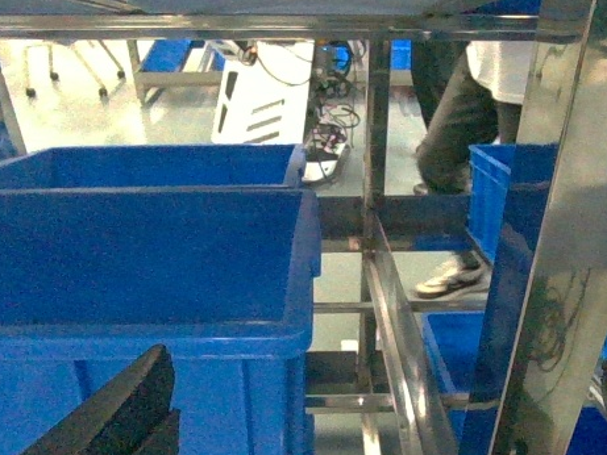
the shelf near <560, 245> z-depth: 18.2 centimetres
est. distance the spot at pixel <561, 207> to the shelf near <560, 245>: 1.6 centimetres
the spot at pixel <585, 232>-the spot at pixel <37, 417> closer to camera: The spot at pixel <585, 232>
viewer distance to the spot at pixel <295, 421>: 37.0 centimetres
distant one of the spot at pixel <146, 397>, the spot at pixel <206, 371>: The spot at pixel <206, 371>
